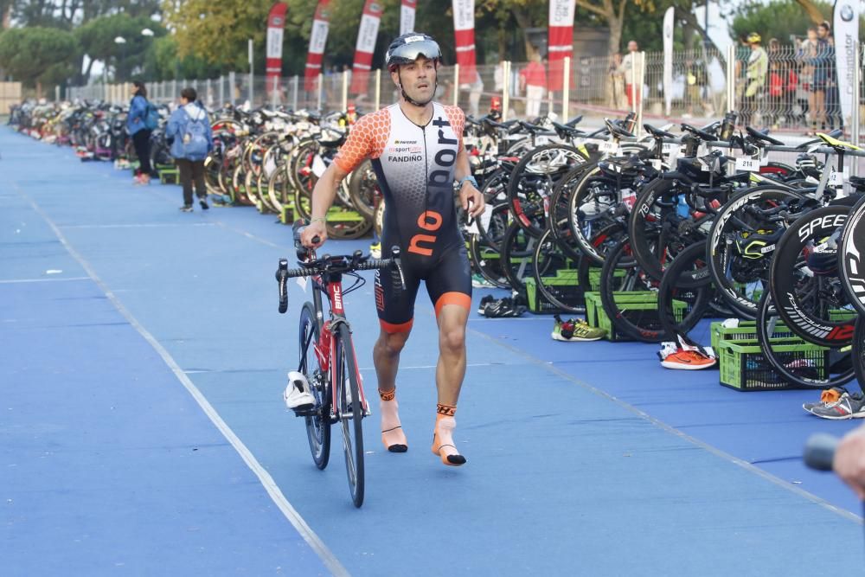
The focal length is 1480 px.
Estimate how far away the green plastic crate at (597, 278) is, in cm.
1069.5
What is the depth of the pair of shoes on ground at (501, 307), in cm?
1109.4
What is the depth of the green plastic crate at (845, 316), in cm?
803.1
